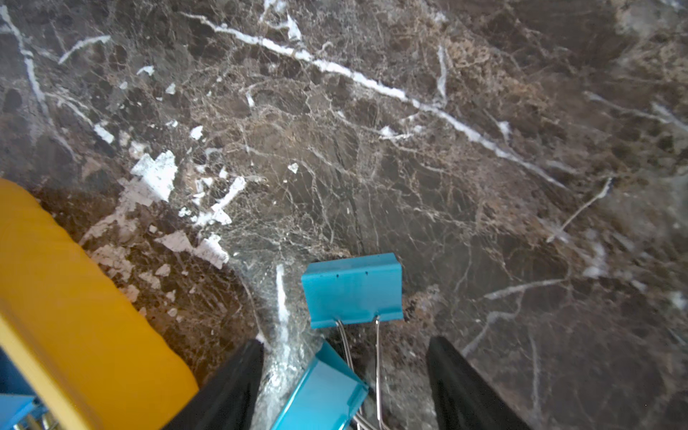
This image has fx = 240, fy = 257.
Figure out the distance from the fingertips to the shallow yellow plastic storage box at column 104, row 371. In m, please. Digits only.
0.098

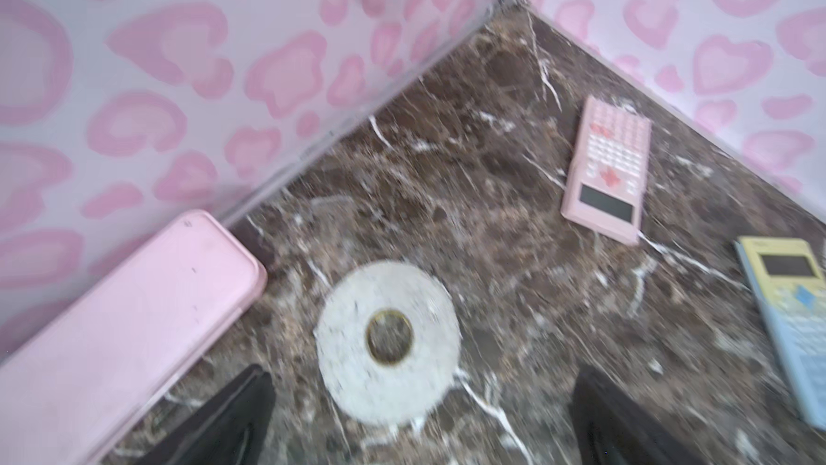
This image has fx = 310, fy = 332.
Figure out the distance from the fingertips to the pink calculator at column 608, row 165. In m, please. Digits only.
0.342

